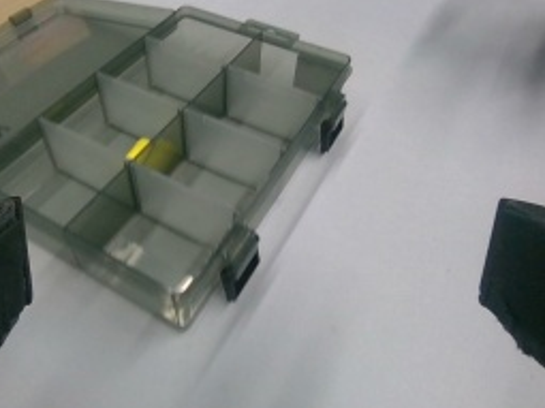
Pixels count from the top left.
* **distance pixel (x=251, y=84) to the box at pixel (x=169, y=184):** 9.8 cm
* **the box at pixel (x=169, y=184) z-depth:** 22.3 cm
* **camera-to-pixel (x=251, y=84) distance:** 28.6 cm
